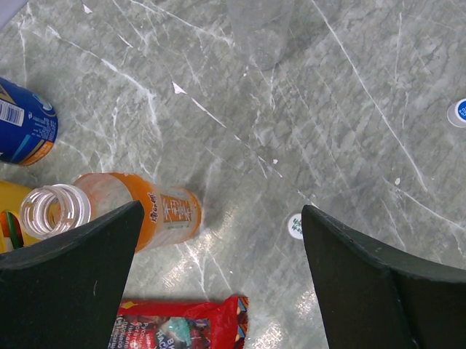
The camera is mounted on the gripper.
<question>Which way is the blue can from the fingertips, left or right, and how far in millimetres? Use signs: + is right.</question>
<answer>-250</answer>
<question>How far past the fingertips, in the pointing direction, is the blue can in millimetres?</question>
<answer>179</answer>
<question>Gripper needs to go left or right to reach the blue-centred cap located at 459,113?</question>
<answer>right</answer>
<question>I want to know the distance between the gripper fingertips and the white cap located at 294,225. Measure in millimetres.</question>
<answer>198</answer>
<question>my fingertips and the red snack packet: how far apart in millimetres?</question>
<answer>220</answer>
